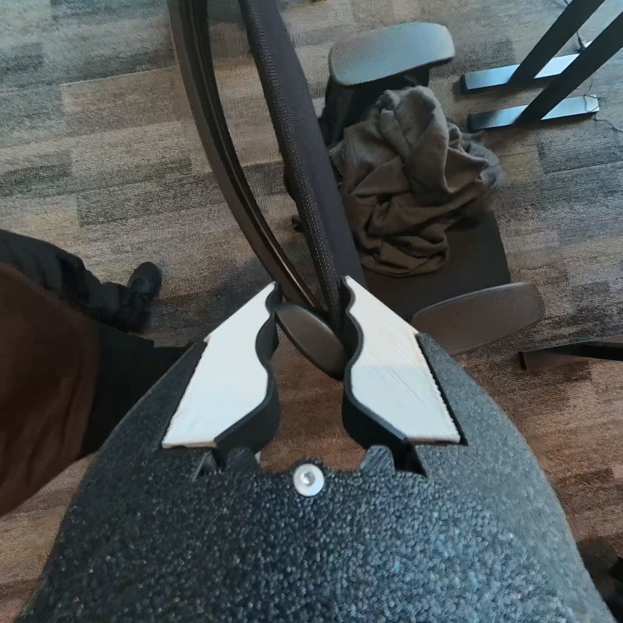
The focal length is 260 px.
pixel (573, 237) depth (from camera) = 113.8 cm
nearest pick (pixel (401, 574), pixel (295, 278)) = pixel (401, 574)
depth at pixel (274, 393) = 7.5 cm
pixel (269, 73) depth value = 12.1 cm
pixel (558, 0) observed depth = 119.9 cm
